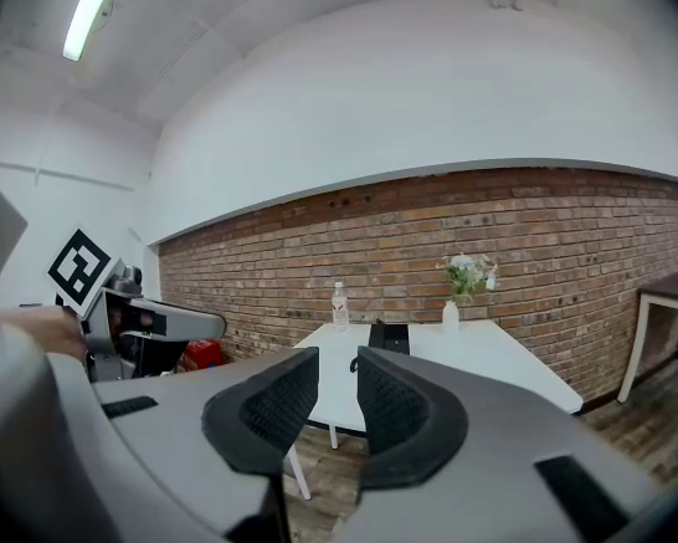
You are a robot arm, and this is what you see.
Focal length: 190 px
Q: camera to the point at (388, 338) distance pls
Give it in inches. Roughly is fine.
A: Roughly 22 inches from the viewpoint.
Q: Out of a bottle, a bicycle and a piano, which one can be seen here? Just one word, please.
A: Bottle
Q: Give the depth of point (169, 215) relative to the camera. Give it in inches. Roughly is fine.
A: I'd estimate 54 inches.
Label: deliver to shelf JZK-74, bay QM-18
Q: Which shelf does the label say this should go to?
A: Shelf JZK-74
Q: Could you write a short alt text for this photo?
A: A gripper's dark jaws point toward a white table set against a brick wall.
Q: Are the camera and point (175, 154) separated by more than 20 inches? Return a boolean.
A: True
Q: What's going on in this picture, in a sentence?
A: A wide-angle view past a gripper shows a room with brick and white walls, where a clear bottle, a black object and a white vase of flowers stand on a white table.
